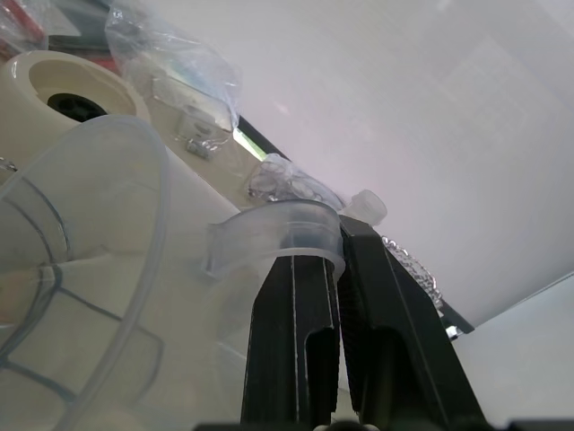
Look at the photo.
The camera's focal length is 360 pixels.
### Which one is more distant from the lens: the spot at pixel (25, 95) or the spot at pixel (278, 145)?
It's the spot at pixel (278, 145).

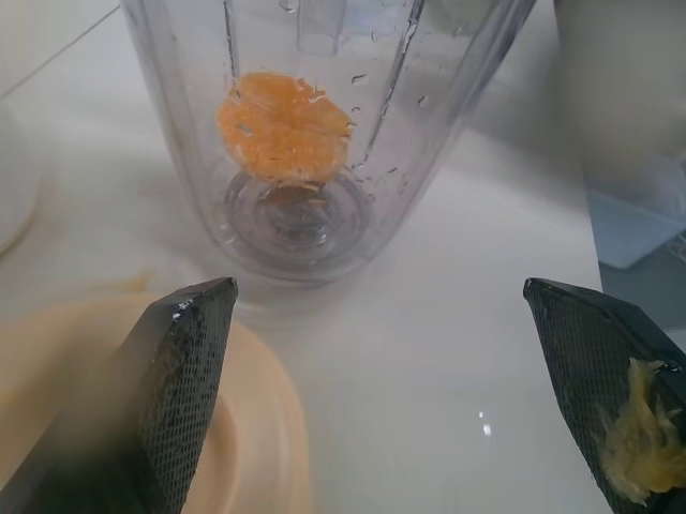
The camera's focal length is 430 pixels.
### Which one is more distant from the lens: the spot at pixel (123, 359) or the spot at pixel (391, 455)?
It's the spot at pixel (391, 455).

